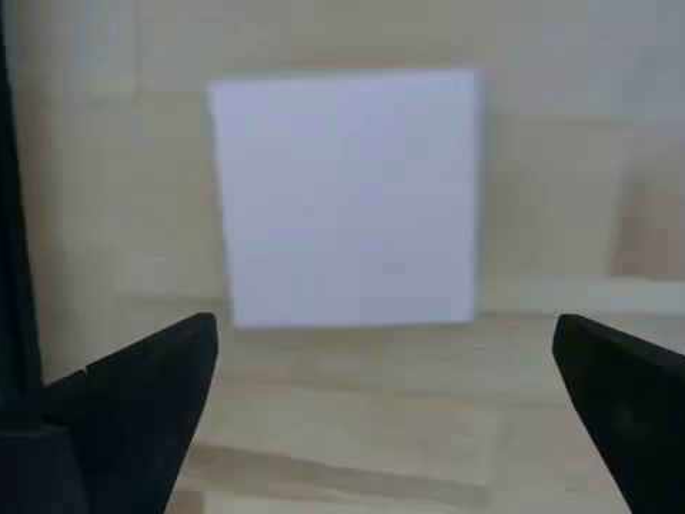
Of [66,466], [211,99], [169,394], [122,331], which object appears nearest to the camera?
[66,466]

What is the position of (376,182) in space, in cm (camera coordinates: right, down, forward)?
(1.1, -2.4, 14.8)

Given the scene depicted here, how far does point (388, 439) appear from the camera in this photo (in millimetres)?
172

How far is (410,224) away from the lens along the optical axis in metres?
0.150

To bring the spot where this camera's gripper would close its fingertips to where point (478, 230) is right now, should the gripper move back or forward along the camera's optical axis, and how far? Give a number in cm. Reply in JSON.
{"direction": "forward", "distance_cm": 4.4}

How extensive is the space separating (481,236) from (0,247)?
16.2cm

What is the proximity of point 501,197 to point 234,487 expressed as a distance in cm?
14.8

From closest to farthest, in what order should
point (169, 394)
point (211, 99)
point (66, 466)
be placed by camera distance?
point (66, 466) → point (169, 394) → point (211, 99)

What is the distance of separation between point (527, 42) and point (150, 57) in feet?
0.387

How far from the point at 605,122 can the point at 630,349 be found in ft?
0.293

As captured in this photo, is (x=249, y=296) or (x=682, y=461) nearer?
(x=682, y=461)

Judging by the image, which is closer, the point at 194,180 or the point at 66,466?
the point at 66,466

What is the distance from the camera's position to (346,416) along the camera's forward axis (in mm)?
171

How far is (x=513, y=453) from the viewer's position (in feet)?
0.557

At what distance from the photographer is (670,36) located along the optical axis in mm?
137

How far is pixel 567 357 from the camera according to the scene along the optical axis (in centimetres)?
10.0

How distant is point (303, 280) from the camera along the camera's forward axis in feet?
0.517

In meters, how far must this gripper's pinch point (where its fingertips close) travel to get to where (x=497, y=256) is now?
0.065

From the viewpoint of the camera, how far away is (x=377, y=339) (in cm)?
16.4

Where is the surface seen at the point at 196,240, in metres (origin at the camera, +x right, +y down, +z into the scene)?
(-0.051, -0.006, 0.160)

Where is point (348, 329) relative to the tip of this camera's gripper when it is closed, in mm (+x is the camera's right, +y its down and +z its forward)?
(-7, 5, 54)

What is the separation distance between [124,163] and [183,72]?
3.7cm

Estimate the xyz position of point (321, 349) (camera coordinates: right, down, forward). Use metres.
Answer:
(-0.007, 0.033, 0.166)

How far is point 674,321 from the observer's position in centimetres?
15.5

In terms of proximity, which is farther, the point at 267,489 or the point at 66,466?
the point at 267,489

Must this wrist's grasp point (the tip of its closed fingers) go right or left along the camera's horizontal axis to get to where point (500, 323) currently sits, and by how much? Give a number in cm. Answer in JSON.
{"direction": "right", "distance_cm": 4.5}

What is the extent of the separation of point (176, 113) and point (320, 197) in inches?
2.16
